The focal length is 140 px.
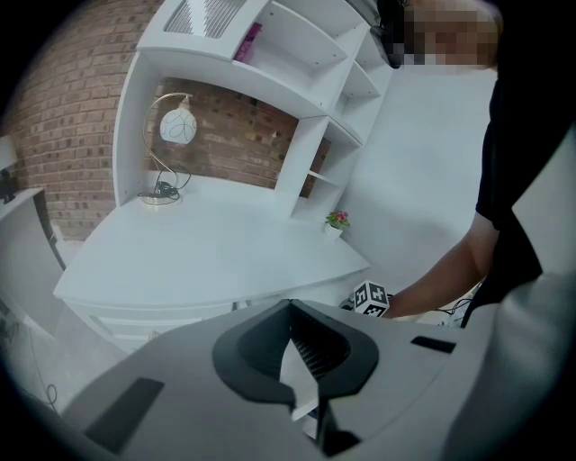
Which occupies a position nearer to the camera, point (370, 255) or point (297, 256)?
point (297, 256)

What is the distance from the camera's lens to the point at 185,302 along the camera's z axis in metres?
0.197

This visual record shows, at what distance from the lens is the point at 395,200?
2.129ft

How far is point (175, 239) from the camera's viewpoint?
309 mm

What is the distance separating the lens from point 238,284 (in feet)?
0.907

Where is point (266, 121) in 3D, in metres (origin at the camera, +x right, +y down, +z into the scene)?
(-0.116, -0.610, 0.631)

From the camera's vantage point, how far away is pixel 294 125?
0.709 metres

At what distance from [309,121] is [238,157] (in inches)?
16.45

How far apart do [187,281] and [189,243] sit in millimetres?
126

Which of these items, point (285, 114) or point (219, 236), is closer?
point (219, 236)

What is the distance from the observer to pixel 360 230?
83.1cm

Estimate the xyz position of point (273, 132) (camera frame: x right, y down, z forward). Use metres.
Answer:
(-0.084, -0.567, 0.686)

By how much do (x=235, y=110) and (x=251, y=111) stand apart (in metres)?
0.085

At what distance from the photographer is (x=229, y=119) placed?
1.788ft

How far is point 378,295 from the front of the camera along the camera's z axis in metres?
0.273

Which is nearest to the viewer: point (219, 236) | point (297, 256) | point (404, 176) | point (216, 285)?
point (216, 285)

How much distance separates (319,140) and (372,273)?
799 millimetres
